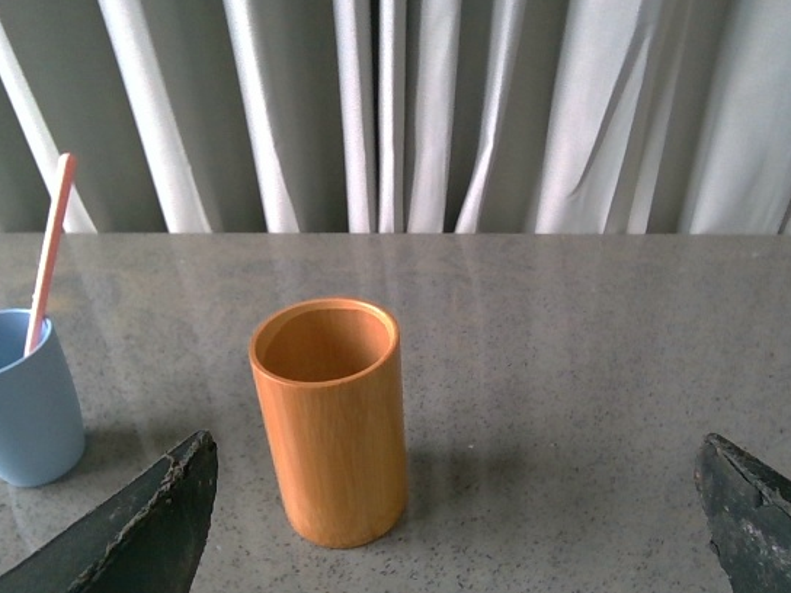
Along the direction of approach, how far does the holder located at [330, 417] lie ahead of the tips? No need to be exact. 6 in forward.
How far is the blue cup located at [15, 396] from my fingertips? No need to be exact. 14 in, roughly.
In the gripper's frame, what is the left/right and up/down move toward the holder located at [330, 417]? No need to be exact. It's 2 in left and 5 in down.
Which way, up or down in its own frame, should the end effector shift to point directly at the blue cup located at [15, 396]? It's down in the gripper's frame.
